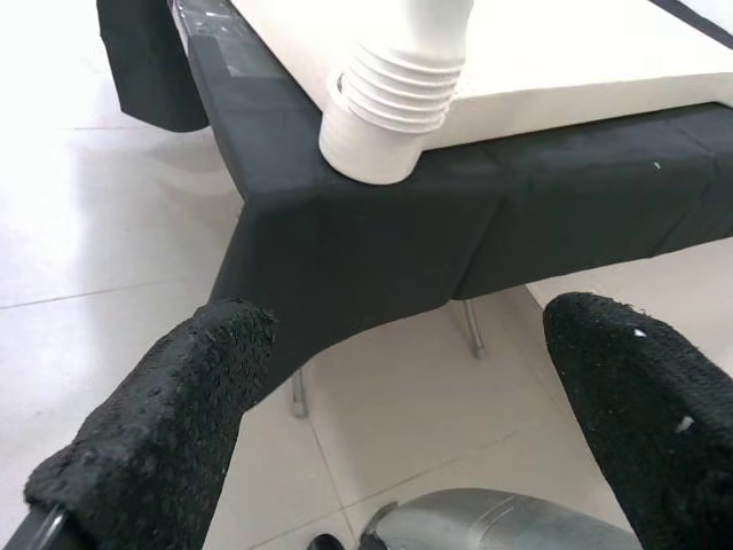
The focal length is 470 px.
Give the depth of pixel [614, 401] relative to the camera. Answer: Roughly 7.6 centimetres from the viewpoint.
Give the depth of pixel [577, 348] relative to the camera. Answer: Roughly 8.7 centimetres from the viewpoint.
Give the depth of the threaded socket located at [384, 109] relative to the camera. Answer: Roughly 22.7 centimetres from the viewpoint.
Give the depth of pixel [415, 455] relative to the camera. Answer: Roughly 89.7 centimetres from the viewpoint.
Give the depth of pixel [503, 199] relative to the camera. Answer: Roughly 33.0 centimetres from the viewpoint.
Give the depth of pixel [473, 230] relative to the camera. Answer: Roughly 34.3 centimetres from the viewpoint.
